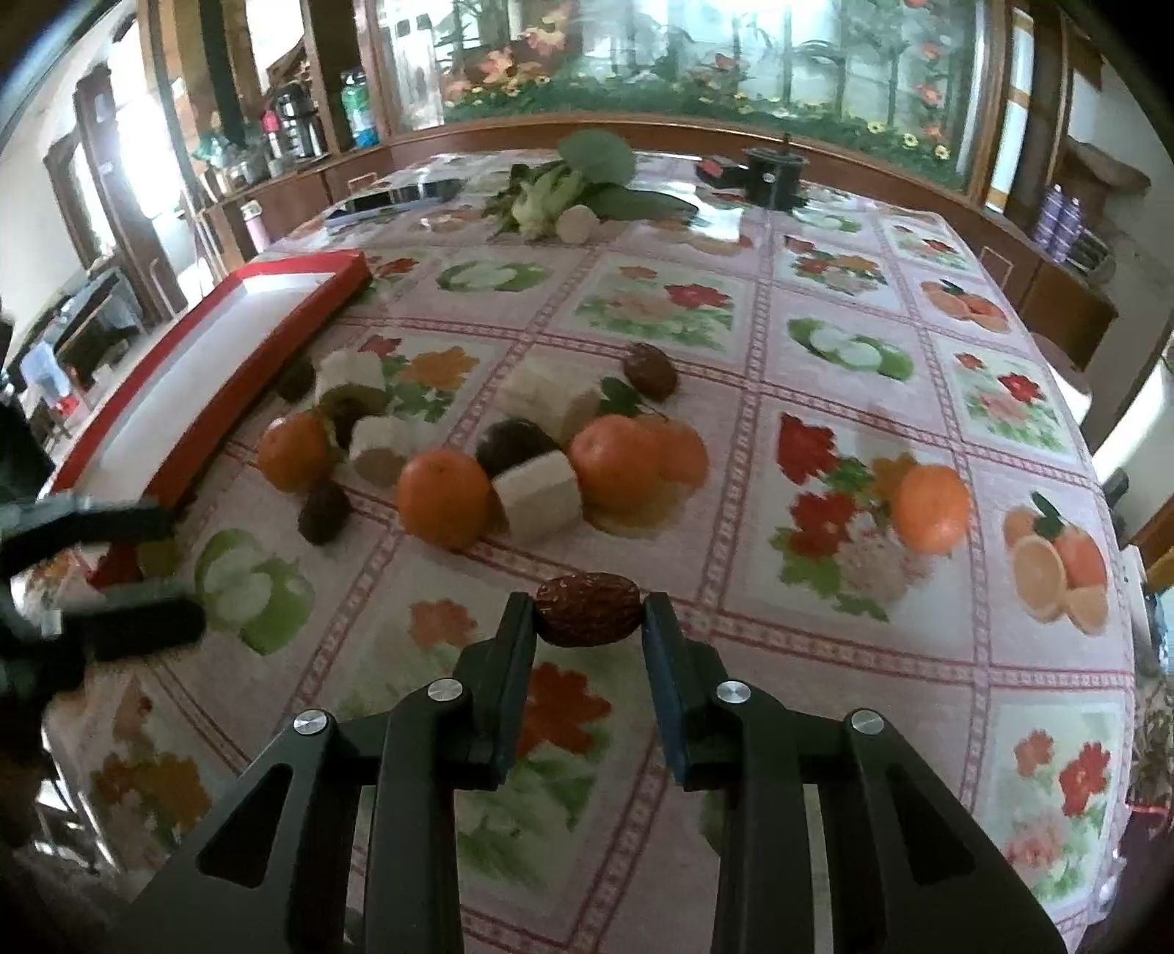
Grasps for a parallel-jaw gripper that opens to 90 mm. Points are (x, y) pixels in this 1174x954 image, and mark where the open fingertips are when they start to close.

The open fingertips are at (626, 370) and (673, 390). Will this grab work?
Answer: No

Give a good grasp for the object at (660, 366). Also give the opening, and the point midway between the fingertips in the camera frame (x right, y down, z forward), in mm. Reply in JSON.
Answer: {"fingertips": [[605, 361], [696, 401]], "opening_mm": 49, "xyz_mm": [31, -51, 205]}

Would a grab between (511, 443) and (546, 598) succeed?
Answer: Yes

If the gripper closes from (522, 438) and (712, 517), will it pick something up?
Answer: Yes

